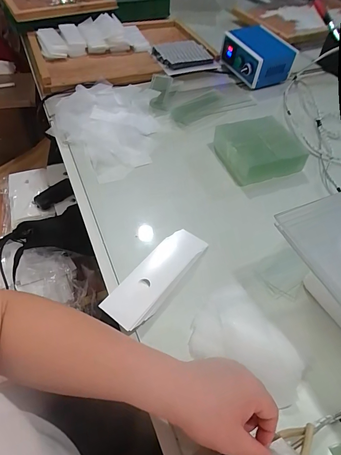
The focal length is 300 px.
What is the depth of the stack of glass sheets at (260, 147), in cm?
60.5
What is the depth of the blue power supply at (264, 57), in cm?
82.4
